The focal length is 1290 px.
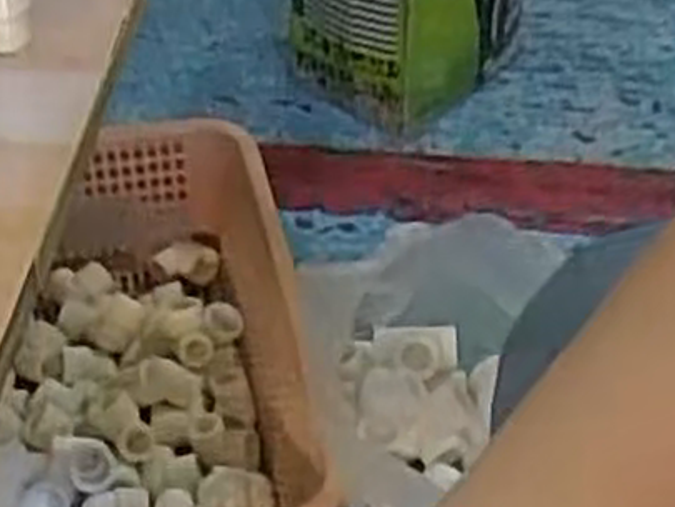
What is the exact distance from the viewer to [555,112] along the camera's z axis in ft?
4.445

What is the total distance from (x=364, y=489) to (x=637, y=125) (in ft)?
2.079

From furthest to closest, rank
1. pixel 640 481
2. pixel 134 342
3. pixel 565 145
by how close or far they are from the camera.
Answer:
pixel 565 145 → pixel 134 342 → pixel 640 481

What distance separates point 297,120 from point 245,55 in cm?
11.8

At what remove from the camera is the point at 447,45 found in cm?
127.7

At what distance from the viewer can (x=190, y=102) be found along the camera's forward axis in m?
1.398

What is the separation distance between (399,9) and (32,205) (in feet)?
2.539

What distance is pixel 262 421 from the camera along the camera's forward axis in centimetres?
100.6

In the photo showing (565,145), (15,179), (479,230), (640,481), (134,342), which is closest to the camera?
(640,481)

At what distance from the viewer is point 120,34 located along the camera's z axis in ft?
2.077

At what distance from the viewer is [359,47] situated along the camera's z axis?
1295 millimetres

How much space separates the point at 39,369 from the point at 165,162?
21.6 cm

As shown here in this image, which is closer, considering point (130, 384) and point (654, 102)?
point (130, 384)

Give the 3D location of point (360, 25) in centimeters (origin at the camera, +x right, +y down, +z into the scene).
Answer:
(2.2, -22.2, 127.3)

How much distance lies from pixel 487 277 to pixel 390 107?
379mm

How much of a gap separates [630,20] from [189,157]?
0.602 meters

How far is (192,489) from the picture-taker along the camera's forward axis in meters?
0.932

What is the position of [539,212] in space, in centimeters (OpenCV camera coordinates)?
(18.8, -3.8, 124.0)

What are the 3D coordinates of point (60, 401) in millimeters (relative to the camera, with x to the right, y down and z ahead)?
(-217, 116, 999)

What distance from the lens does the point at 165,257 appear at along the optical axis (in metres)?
1.132

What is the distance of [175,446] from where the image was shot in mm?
981

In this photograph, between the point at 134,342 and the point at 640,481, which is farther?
the point at 134,342
